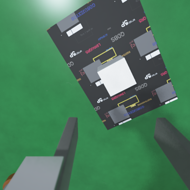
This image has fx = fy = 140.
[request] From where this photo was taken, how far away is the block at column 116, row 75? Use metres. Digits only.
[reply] 0.219
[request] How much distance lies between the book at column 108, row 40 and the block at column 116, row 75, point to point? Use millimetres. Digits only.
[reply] 67
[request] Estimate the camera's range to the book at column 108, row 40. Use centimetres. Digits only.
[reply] 24.4
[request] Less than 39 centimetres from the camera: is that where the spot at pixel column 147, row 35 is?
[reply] yes
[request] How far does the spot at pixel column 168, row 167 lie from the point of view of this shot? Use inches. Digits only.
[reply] 14.0
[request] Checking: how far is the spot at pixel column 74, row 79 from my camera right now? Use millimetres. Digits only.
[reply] 285
